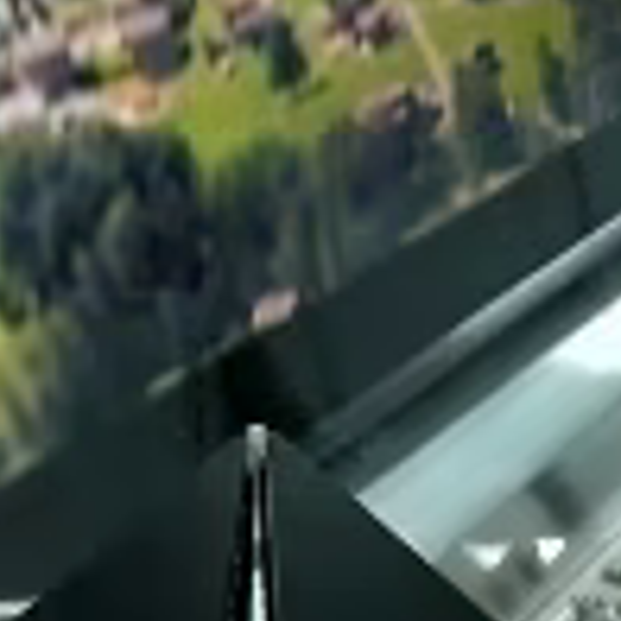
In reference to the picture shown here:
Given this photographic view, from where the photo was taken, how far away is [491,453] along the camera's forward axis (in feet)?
1.932

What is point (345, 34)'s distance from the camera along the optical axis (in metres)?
0.554

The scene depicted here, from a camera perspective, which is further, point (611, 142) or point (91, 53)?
point (611, 142)

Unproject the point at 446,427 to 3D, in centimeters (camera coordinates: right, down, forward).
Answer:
(5.1, 4.4, 57.4)

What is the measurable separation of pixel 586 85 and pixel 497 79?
6.1 cm

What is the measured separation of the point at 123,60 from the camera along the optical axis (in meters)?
0.480

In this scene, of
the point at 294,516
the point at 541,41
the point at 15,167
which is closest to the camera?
the point at 294,516

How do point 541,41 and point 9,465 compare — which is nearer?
point 9,465

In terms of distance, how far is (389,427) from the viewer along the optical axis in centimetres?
56.7

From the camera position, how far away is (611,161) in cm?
67.4

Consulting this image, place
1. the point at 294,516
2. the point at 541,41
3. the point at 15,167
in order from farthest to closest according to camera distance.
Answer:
the point at 541,41 > the point at 15,167 > the point at 294,516

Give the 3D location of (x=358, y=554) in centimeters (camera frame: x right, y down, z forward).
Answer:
(0.4, 2.2, 13.6)

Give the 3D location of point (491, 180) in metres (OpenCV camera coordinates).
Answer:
(0.073, -0.052, 0.615)

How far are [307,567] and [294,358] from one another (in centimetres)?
40.5

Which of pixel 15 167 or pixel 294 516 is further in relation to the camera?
pixel 15 167

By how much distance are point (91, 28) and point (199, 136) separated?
5.5 centimetres

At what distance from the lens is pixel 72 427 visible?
1.538 ft

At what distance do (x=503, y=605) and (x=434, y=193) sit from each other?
0.162 meters

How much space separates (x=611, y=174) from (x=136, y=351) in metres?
0.276

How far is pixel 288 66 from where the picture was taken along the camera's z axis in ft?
1.751

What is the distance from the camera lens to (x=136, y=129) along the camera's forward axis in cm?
48.4

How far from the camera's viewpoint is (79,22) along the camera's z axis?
18.37 inches
